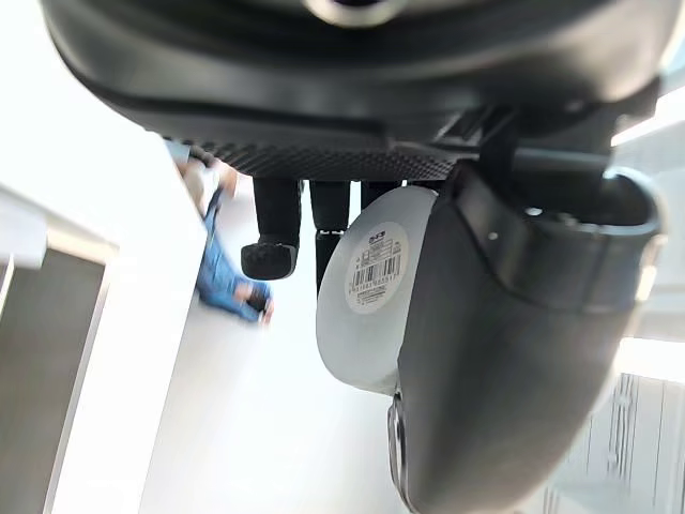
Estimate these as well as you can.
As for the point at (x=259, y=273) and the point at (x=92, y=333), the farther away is the point at (x=92, y=333).
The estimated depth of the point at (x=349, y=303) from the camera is 3.9 inches.
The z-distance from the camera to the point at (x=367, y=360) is 3.4 inches.
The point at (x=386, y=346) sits 3.2 inches from the camera.
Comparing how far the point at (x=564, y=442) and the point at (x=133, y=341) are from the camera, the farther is the point at (x=133, y=341).
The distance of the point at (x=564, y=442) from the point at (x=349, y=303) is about 2.4 inches.
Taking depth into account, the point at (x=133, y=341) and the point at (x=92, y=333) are 7.5 inches apart.
